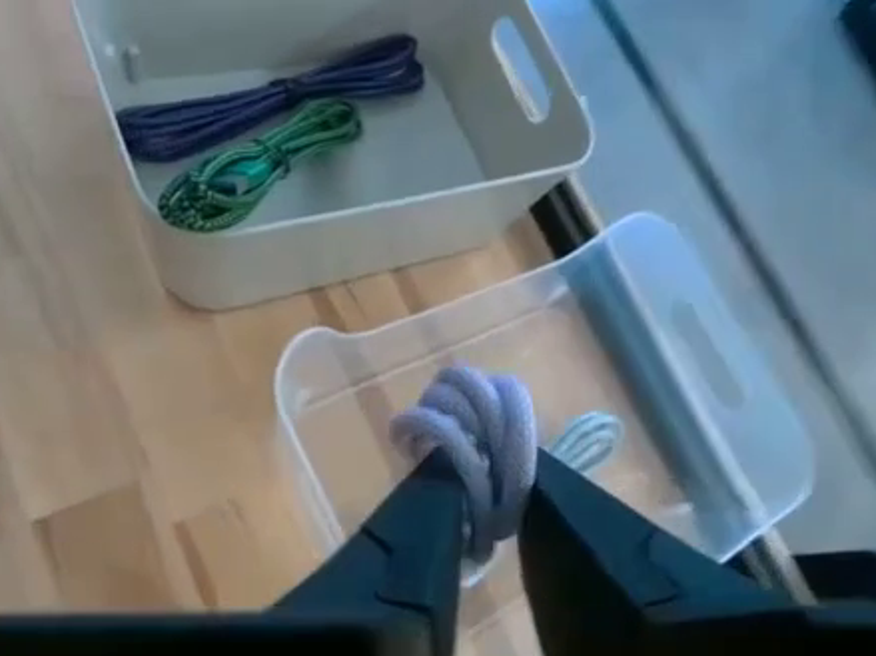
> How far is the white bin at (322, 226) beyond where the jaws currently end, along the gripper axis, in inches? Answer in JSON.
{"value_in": 5.5}
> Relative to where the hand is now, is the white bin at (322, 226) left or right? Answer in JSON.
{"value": "left"}
